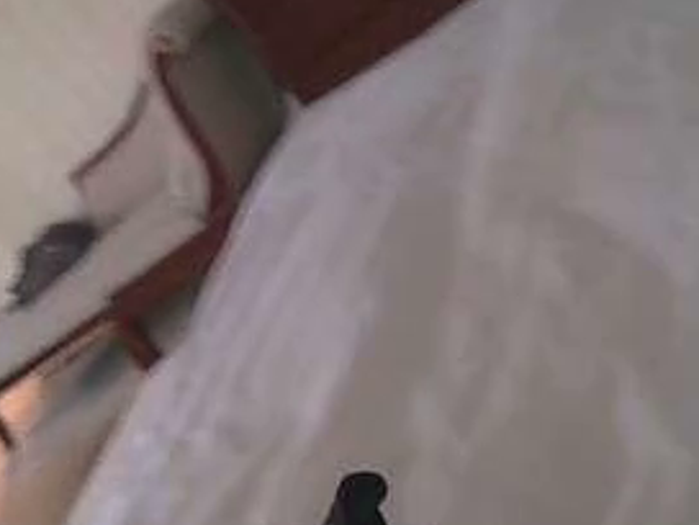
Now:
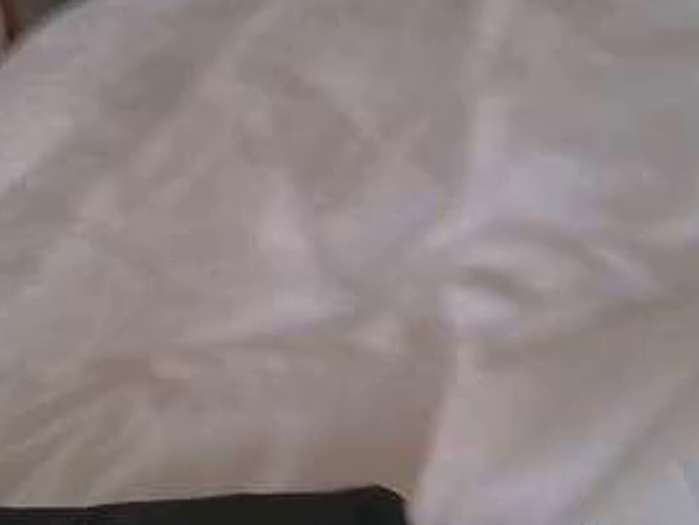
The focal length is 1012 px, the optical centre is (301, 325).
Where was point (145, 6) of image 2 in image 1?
[354, 134]
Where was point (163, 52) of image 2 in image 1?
[405, 199]
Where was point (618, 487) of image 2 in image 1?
out of view
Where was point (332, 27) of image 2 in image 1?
[575, 128]
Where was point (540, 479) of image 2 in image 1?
out of view
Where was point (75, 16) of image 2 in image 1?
[288, 160]
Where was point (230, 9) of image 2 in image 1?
[447, 122]
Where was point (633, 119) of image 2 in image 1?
out of view
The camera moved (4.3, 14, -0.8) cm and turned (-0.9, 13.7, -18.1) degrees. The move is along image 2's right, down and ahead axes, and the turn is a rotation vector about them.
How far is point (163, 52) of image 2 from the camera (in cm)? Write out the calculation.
In image 1: (405, 199)
Lens distortion: small
Without the rotation = (405, 199) rotated by (0.9, -13.7, 18.1) degrees = (203, 184)
Shift in y = 184 - 52 = 132 px
Pixels from centre = 184 - 325 = -141 px
Depth = (focal length * move down - pixels from centre * move ahead) / shift = (1012 * 14 - (-141) * (-0.8)) / 132 = (14168 - 112.8) / 132 = 14055.2 / 132 = 106.5 cm
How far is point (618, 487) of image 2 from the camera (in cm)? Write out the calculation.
In image 1: out of view, so can't triangulate
Depth: about 32.1 cm
